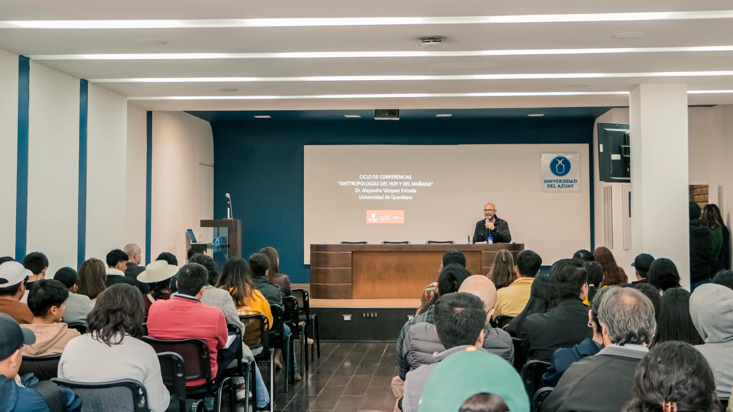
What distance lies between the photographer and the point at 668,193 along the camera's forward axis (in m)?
7.79

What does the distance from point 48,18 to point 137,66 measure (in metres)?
1.63

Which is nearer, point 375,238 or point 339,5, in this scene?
point 339,5

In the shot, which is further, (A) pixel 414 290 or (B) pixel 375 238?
(B) pixel 375 238

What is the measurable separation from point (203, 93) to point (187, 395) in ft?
17.6

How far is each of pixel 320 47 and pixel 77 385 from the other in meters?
4.17

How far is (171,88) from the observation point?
7840mm

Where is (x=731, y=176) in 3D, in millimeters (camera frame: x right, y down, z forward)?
(5642, -458, 9781)

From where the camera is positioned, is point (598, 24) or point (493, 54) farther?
point (493, 54)

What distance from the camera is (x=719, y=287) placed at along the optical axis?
2.54 m

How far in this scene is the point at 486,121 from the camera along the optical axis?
11805 millimetres

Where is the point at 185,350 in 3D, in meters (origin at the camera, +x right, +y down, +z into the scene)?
(-1.00, 0.79, 3.48)

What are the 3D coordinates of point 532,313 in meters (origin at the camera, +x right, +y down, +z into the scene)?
(0.98, 0.64, 3.74)

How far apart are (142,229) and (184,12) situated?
5.22 m

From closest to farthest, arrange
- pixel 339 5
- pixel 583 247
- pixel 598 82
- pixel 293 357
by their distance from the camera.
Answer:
pixel 339 5 → pixel 293 357 → pixel 598 82 → pixel 583 247

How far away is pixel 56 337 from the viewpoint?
3.04 meters

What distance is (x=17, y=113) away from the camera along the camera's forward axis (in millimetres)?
6035

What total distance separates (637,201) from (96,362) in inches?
273

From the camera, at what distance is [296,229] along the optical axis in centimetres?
1205

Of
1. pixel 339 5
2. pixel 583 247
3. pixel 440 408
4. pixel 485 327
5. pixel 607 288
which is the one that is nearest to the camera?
pixel 440 408

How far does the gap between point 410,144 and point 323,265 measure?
412 centimetres

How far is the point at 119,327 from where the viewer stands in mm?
2777

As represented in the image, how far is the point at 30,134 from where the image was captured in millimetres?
6262
